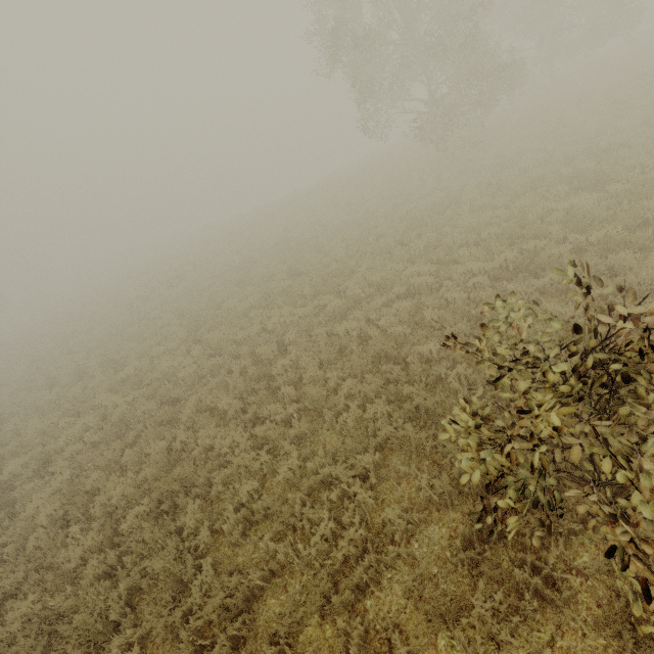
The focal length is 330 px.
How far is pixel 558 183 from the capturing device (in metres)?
10.7

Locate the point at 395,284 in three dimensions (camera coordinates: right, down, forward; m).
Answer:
(2.09, -1.29, 9.92)

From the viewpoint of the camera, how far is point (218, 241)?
97.0 ft

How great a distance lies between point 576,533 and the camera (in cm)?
371

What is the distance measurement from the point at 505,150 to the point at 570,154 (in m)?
5.10

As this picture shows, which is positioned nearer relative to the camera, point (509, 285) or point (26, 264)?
point (509, 285)

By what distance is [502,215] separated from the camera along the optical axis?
35.7 feet

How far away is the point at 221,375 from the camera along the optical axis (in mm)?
9266

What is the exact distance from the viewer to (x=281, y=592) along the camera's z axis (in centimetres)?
451

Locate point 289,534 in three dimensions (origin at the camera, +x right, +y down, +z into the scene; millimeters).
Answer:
(-548, 3053, 4801)

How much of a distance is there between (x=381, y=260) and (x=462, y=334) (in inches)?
226

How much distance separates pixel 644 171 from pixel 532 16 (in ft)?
71.8

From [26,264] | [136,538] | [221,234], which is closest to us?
[136,538]

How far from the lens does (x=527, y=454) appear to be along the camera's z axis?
4254 millimetres

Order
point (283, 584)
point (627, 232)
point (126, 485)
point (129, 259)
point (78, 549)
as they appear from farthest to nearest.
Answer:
1. point (129, 259)
2. point (627, 232)
3. point (126, 485)
4. point (78, 549)
5. point (283, 584)

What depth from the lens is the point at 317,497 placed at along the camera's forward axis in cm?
547

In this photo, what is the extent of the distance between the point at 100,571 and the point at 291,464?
3.35 meters

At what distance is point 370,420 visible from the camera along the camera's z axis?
5.99 meters

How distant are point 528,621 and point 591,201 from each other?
9979mm

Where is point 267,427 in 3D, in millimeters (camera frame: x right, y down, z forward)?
(-1216, 2048, 6652)

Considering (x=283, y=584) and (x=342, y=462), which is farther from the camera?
(x=342, y=462)

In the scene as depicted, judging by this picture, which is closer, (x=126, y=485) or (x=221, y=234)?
(x=126, y=485)
